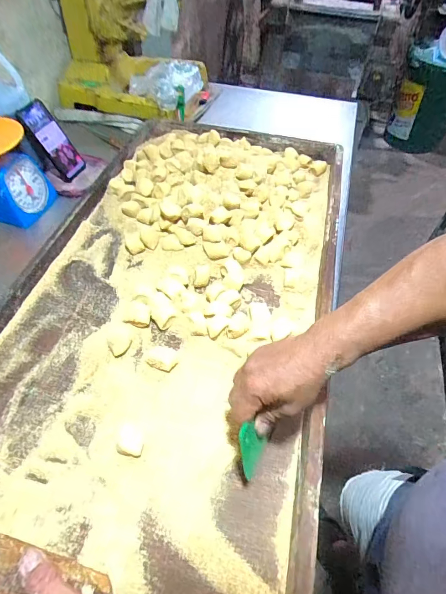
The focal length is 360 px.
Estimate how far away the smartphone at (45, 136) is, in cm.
81.1
